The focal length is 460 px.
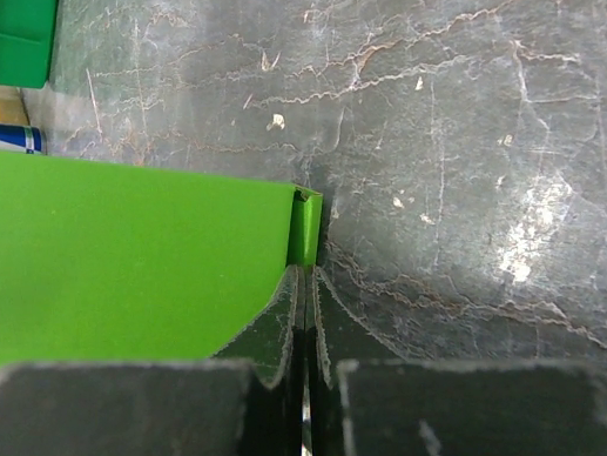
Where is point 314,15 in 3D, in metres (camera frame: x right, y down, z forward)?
(0.004, -0.073, 0.156)

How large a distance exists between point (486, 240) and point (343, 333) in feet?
0.147

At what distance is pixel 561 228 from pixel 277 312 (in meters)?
0.065

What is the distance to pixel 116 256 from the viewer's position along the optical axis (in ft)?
0.438

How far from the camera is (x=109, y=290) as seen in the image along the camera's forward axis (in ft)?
0.438

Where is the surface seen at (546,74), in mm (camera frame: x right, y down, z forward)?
(54, -34, 99)

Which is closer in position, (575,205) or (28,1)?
(575,205)

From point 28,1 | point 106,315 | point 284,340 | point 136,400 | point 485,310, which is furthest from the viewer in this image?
point 28,1

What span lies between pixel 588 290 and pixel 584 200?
0.019m

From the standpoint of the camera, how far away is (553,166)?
98 mm

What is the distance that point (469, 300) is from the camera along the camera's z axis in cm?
11.5

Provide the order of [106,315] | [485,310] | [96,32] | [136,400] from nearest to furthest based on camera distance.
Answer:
[136,400], [485,310], [106,315], [96,32]

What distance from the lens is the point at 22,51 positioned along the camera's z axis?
41.9cm

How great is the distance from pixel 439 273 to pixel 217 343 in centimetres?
7.1

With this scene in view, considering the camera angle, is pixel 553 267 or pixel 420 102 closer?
pixel 553 267

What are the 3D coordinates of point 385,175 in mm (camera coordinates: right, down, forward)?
(24, -15, 134)

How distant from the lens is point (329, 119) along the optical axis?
15.1 cm

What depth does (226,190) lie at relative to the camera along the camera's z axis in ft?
0.466

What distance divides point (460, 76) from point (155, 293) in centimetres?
10.4

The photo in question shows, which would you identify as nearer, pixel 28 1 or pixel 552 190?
pixel 552 190

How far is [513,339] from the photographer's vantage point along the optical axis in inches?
4.17

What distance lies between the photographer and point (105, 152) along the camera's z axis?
1.064 ft

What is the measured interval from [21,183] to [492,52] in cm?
12.7
